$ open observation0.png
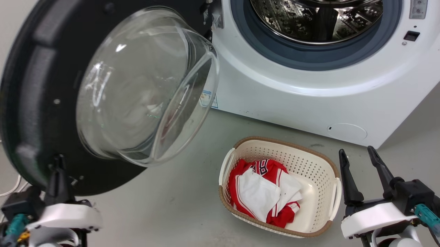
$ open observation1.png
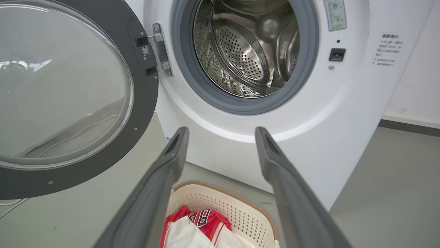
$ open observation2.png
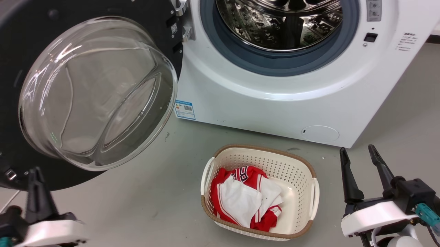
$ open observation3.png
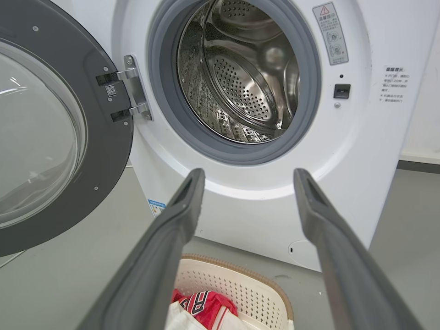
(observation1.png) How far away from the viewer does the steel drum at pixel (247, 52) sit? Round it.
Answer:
74 cm
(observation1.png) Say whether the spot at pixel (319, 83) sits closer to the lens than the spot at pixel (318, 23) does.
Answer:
no
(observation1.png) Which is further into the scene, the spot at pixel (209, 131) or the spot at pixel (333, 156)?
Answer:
the spot at pixel (209, 131)
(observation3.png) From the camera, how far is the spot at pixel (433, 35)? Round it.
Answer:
23 cm
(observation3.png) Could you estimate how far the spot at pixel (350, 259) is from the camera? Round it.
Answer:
6 cm
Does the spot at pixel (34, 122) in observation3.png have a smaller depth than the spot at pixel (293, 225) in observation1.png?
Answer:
no
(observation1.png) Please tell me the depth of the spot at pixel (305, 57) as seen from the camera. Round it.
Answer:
32 cm
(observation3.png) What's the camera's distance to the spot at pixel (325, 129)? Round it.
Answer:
37 cm
